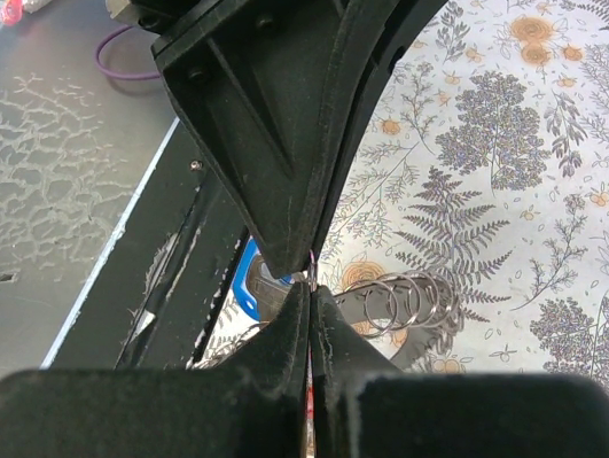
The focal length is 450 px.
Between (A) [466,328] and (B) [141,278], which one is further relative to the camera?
(B) [141,278]

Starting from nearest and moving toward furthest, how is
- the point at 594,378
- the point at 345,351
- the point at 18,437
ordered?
the point at 18,437 < the point at 345,351 < the point at 594,378

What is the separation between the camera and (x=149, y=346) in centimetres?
38.3

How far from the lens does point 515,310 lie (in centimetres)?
35.6

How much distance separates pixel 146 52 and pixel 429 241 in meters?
0.429

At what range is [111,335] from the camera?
1.273 ft

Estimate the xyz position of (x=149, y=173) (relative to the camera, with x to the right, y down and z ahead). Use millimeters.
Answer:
(-162, -57, 473)

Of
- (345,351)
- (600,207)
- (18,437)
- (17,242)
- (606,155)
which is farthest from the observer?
(17,242)

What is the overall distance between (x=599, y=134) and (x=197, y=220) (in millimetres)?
398

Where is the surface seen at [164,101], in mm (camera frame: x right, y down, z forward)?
(-162, -148, 526)

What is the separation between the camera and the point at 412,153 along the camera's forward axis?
1.465 ft

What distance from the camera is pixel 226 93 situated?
151 millimetres

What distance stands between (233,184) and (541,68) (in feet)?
1.505

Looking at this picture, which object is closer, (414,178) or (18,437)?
(18,437)

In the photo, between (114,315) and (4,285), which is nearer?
(114,315)

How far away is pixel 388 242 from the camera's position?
0.401 meters

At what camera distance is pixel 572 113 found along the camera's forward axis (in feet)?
1.461

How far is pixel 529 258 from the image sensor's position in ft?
1.234

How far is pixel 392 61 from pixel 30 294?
1.352 ft

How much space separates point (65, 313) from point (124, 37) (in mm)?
380

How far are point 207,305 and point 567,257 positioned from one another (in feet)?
1.021

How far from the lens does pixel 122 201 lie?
461mm

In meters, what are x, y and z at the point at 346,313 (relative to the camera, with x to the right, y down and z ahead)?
(0.036, 0.071, 0.374)
